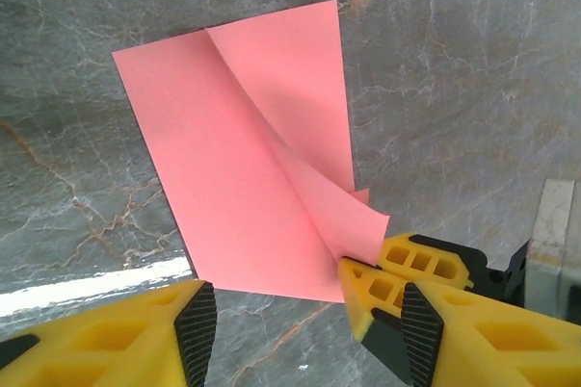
The camera's distance to the paper at <238, 102> comes out to 153 millimeters.
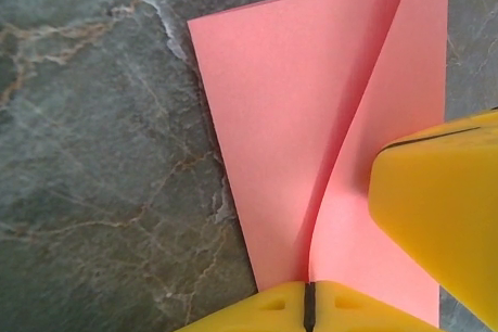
The camera's distance to the paper at <323, 74> comes out to 87 millimeters.
